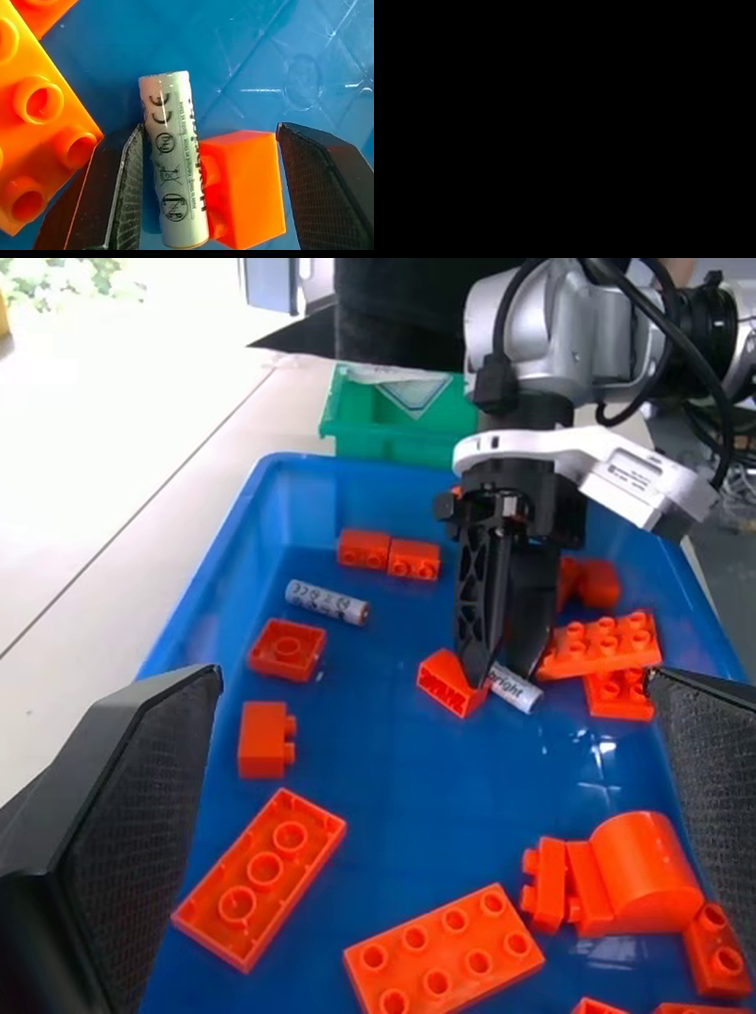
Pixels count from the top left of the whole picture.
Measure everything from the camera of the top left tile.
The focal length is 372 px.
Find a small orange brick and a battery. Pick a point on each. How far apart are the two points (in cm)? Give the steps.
Small orange brick: at (241, 188), depth ~ 10.1 cm
Battery: at (175, 161), depth ~ 9.6 cm
Offset across the image ~ 2.0 cm
Depth offset = 10.1 - 9.6 = 0.5 cm
Distance = sqrt(offset across the image**2 + depth offset**2) = sqrt(2.0**2 + 0.5**2) = 2.1 cm
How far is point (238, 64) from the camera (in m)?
0.12
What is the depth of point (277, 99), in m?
0.13
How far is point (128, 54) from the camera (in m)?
0.10
